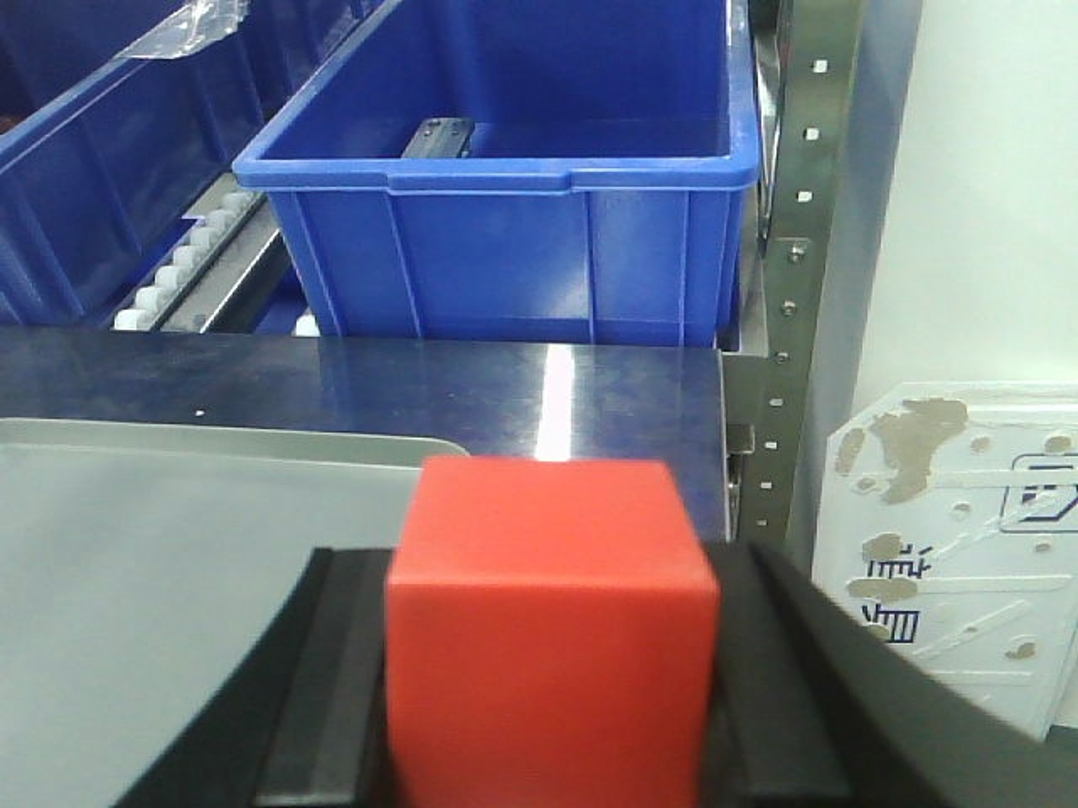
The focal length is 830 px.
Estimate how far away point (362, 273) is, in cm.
61.5
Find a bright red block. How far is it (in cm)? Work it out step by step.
Position in the image: (549, 640)
Opposite edges: (386, 632), (716, 632)
Span in the image = 716 - 386 = 330 px
Real span ≈ 3.3 cm
Depth = focal length × real span / span in the image = 830 × 3.3 / 330 = 8.3 cm
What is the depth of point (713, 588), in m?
0.083
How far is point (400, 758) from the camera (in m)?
0.077
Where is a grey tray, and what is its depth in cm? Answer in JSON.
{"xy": [133, 554], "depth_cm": 44.1}
